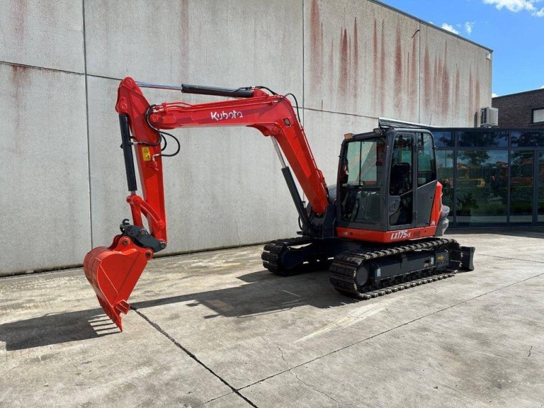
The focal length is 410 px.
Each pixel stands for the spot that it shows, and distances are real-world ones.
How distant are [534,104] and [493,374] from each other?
86.4 feet

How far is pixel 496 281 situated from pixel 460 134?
7.91m

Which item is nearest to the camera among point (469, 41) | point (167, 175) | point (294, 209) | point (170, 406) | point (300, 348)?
point (170, 406)

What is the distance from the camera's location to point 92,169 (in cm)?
820

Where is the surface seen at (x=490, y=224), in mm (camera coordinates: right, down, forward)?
(7325, 695, 13688)

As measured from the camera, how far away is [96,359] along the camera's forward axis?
4.00 m

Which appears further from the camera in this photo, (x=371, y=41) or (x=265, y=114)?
(x=371, y=41)

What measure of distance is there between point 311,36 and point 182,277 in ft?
25.2

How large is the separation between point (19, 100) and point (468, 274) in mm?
8701

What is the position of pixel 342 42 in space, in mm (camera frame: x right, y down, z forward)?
(2059, -4725, 11953)

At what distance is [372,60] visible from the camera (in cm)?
1275

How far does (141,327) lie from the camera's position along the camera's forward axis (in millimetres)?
4812

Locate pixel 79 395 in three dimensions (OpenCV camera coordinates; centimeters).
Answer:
(-158, 157, 335)

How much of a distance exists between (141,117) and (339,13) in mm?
8950

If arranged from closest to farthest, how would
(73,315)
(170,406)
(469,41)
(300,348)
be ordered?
(170,406) < (300,348) < (73,315) < (469,41)

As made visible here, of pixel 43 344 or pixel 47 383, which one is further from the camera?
pixel 43 344

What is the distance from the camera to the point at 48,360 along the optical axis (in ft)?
13.2

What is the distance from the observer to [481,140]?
1341 centimetres

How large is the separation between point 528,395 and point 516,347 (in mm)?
1018

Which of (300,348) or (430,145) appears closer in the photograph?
(300,348)

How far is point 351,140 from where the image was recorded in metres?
6.63

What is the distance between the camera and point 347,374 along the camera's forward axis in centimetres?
364

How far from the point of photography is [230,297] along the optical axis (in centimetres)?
604
